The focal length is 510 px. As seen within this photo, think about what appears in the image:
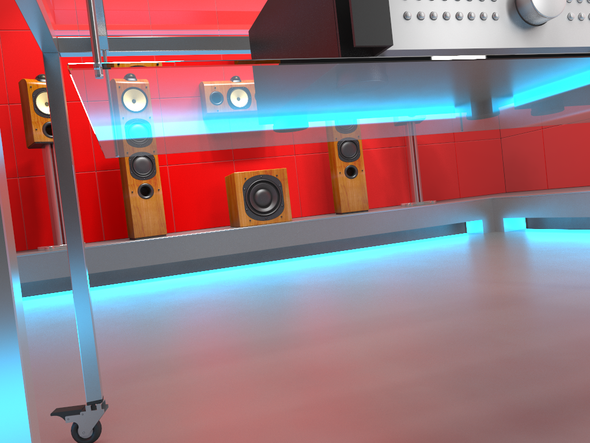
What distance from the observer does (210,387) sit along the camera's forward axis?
1.07m

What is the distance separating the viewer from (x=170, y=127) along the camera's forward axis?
0.64m

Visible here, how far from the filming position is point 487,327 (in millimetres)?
1291

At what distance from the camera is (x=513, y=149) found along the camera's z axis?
456cm

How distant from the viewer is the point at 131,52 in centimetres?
87

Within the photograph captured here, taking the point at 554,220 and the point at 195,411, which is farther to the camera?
the point at 554,220

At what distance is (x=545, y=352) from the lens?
1.06 meters

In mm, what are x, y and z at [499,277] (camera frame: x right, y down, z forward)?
(774, 213, 1936)

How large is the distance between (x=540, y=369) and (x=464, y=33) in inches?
28.5

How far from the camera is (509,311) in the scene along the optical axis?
4.68 ft

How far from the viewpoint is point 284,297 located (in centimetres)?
201

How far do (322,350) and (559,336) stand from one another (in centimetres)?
54

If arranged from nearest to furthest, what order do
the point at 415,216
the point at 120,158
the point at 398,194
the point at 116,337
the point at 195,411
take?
the point at 195,411 < the point at 116,337 < the point at 120,158 < the point at 415,216 < the point at 398,194

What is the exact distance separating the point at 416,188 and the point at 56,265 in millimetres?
2512

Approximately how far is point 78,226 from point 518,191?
14.5 feet

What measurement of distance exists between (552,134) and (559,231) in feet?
3.99

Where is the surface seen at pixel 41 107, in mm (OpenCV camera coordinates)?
(-1506, -675, 3033)

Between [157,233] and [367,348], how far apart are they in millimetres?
2286

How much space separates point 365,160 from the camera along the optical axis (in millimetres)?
4282

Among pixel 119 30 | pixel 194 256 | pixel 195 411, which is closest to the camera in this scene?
pixel 119 30

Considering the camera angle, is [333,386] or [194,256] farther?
[194,256]

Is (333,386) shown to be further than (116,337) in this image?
No

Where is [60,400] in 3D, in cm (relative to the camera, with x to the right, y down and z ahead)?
(-50, 38, 110)
